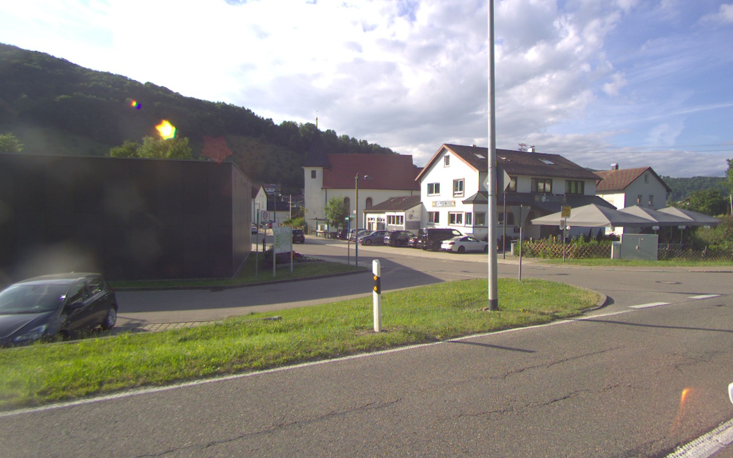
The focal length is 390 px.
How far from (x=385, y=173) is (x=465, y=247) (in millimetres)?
38904

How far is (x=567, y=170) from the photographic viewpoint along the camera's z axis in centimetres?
4073

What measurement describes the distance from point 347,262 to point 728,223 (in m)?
24.0

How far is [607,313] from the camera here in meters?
7.27

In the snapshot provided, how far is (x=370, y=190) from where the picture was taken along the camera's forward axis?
68.2 metres

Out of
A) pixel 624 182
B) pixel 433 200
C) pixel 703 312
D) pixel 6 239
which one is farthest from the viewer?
pixel 624 182

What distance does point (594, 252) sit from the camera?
25.0 m

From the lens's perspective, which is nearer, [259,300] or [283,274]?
[259,300]

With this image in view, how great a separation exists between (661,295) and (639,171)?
4825cm

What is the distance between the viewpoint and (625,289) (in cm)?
1102

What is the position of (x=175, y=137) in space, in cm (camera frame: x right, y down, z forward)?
(-2727, -1254, 5592)

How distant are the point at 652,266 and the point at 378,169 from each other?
5364 centimetres

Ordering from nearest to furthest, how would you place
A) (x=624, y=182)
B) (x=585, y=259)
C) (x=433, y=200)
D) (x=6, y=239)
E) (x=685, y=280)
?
(x=685, y=280) < (x=6, y=239) < (x=585, y=259) < (x=433, y=200) < (x=624, y=182)

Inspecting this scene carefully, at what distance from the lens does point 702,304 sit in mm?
8417

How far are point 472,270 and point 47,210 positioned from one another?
1952 cm

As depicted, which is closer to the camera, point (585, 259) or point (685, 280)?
point (685, 280)

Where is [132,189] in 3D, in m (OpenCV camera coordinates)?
(-11.18, -1.83, 18.72)

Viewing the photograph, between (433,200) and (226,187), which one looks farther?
(433,200)

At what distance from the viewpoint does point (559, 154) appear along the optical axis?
4607 cm

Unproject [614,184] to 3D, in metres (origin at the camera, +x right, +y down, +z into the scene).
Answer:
(30.91, -5.40, 48.26)

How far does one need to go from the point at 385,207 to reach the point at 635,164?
32.8m

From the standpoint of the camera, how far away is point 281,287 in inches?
613

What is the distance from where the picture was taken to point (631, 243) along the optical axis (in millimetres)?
23591
